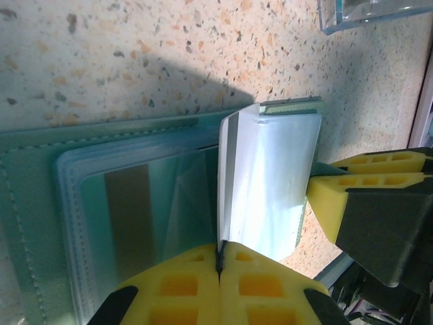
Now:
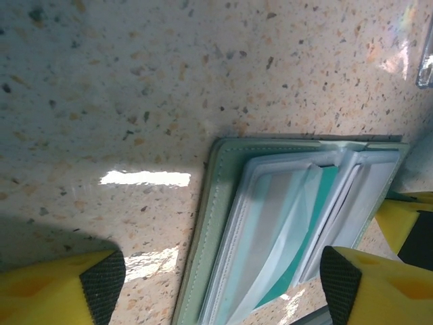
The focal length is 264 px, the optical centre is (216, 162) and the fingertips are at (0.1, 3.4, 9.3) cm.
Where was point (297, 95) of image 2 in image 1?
[147, 64]
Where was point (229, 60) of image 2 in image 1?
out of view
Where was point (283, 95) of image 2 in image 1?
[121, 67]
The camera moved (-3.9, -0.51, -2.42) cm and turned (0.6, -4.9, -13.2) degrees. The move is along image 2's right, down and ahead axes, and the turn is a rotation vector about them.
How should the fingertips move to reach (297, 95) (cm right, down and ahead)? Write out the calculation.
Same point in image 1: (147, 64)
Lens distortion: small
With the camera's turn undone = (147, 64) rotated by (-0.6, 4.9, 13.2) degrees = (194, 58)
Parallax in x = 194 - 297 = -103 px
Pixels from centre = 194 - 216 = -22 px
Depth = (focal length · move right - pixels from centre · move ahead) / parallax = (264 · (-3.9) - (-22) · (-2.42)) / (-103) = (-1029.6 - 53.24) / (-103) = -1082.84 / (-103) = 10.5 cm
Right of the camera = (x - centre x) · depth / focal length = (297 - 216) · 10.5 / 264 = 3.2 cm
Down from the camera = (y - centre y) · depth / focal length = (95 - 162) · 10.5 / 264 = -2.7 cm
From the fingertips = (right, down, depth) - fingertips = (3.2, -2.7, 10.5) - (0.1, 3.4, 9.3) = (3.1, -6.1, 1.2) cm
Would closing now pinch that exact spot? no
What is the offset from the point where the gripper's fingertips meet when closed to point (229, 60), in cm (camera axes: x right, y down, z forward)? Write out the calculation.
Same point in image 1: out of view, so can't triangulate
Depth by eye ≈ 8.1 cm
Right of the camera = (x - centre x) · depth / focal length = (229 - 216) · 8.1 / 264 = 0.4 cm
Down from the camera = (y - centre y) · depth / focal length = (60 - 162) · 8.1 / 264 = -3.1 cm
From the fingertips = (right, down, depth) - fingertips = (0.4, -3.1, 8.1) - (0.1, 3.4, 9.3) = (0.3, -6.5, -1.2) cm
Would closing now pinch that exact spot? no
